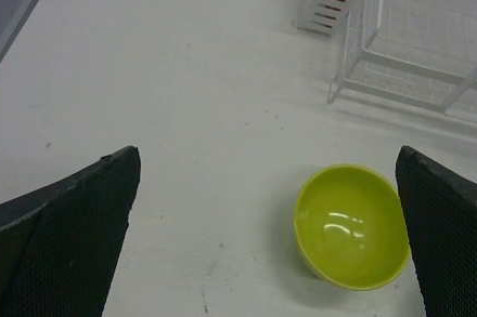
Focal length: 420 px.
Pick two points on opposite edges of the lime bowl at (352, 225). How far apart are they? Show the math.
Actual size: about 11.1 cm
Opposite edges: (337, 164), (362, 290)
Size in the image = sqrt((362 - 337)^2 + (290 - 164)^2) = 128 px
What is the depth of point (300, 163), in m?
0.45
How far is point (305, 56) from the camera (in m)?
0.53
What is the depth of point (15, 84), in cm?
42.9
